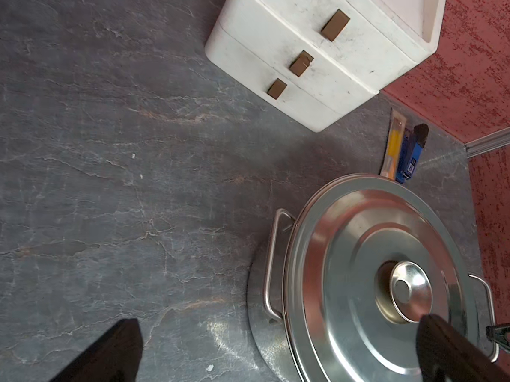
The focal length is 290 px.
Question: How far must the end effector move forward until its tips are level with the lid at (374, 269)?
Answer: Approximately 18.4 cm

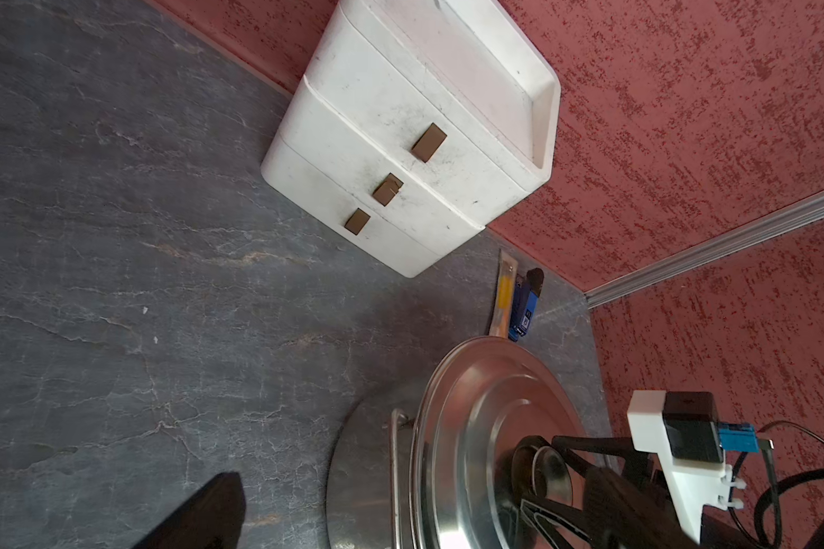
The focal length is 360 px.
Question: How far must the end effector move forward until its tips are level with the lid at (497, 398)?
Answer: Approximately 18.3 cm

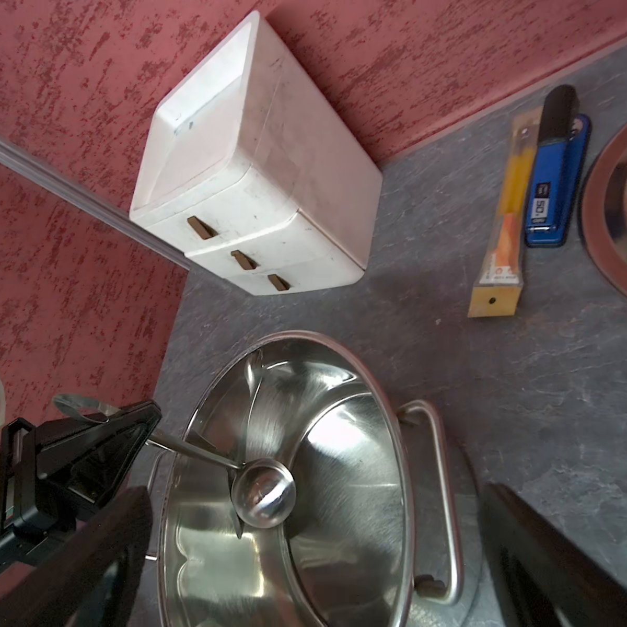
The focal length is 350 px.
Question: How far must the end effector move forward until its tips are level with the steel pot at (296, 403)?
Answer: Approximately 27.7 cm

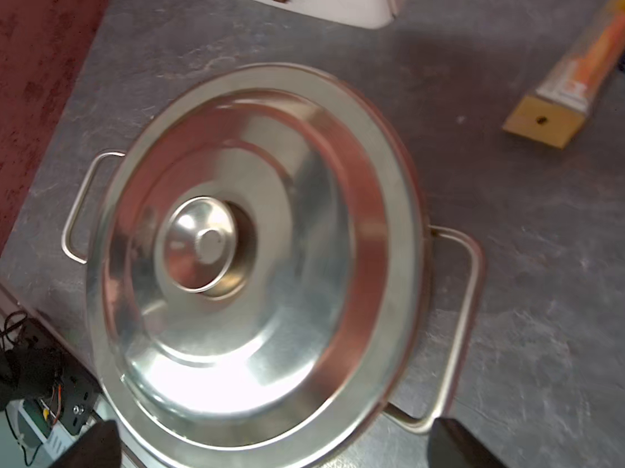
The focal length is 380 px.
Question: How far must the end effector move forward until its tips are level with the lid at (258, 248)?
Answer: Approximately 13.3 cm

